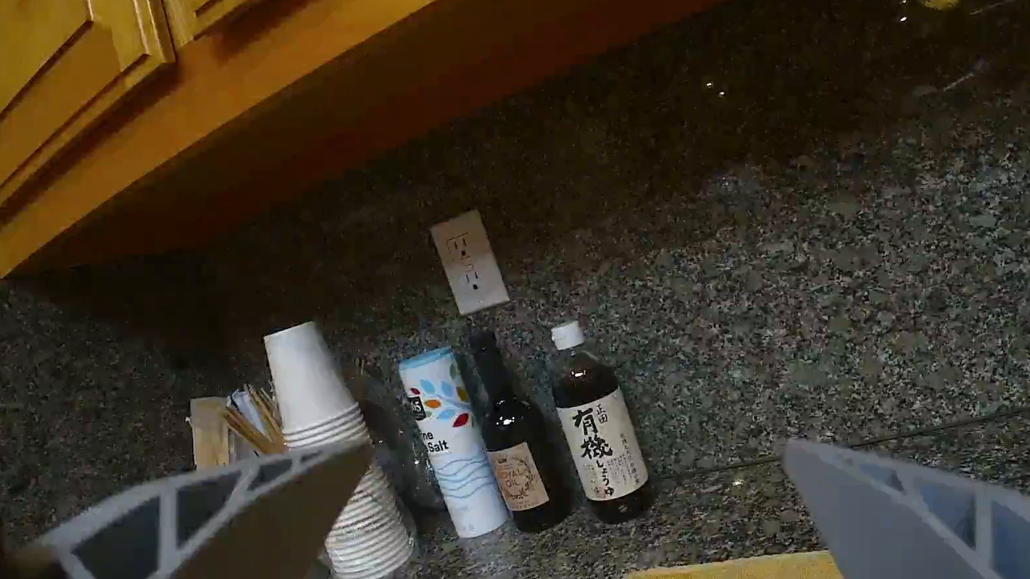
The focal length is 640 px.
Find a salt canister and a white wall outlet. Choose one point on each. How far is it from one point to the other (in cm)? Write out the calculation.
Salt canister: pixel (432, 380), depth ≈ 70.3 cm
White wall outlet: pixel (461, 240), depth ≈ 73.6 cm
Offset in the image plane ≈ 16.0 cm
Depth offset = 73.6 - 70.3 = 3.3 cm
Straight-line distance = √(offset in the image plane² + depth offset²) = √(16.0² + 3.3²) = 16.3 cm
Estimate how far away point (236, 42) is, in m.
0.459
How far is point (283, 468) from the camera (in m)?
0.090
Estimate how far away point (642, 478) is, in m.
0.632
